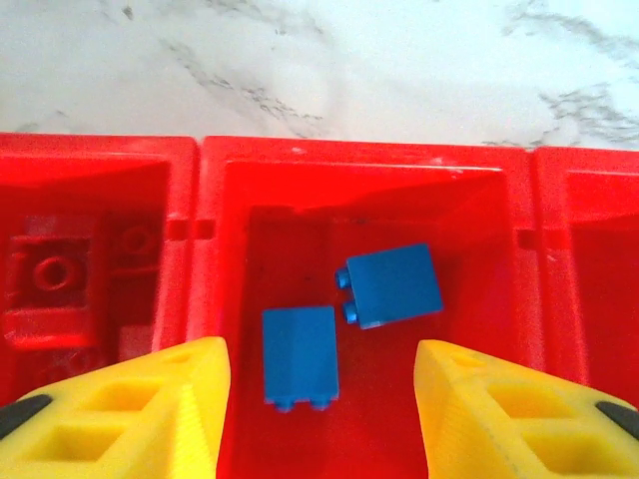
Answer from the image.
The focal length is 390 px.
**Current distance from fingertips to the small blue plastic brick at 298,334?
Options: 77 mm | 336 mm | 161 mm**
77 mm

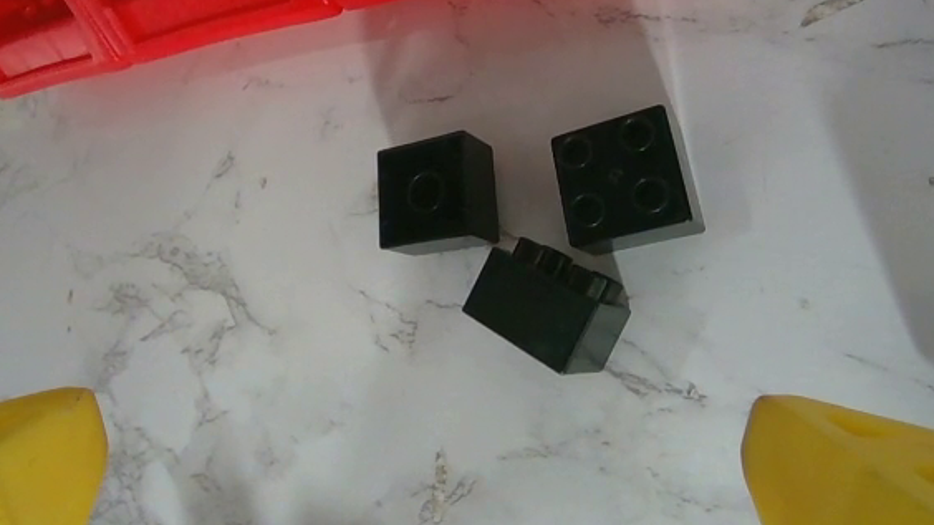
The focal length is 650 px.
**Current distance from fingertips to the square black lego at 433,183?
Options: 73 mm | 109 mm**
109 mm

